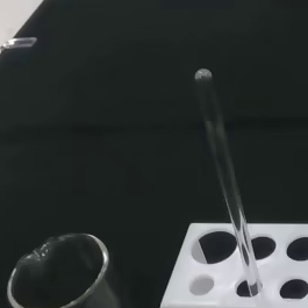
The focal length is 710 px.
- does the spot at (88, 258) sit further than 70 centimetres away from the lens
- No
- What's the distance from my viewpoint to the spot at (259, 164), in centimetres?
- Approximately 64.1 centimetres.
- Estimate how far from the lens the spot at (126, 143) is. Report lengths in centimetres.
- It's 72.5 centimetres away.
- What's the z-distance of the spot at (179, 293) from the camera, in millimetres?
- 435 millimetres or so.
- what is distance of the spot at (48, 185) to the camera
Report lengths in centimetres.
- 70.9 centimetres from the camera.
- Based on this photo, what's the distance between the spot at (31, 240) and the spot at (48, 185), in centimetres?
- The distance is about 7.4 centimetres.
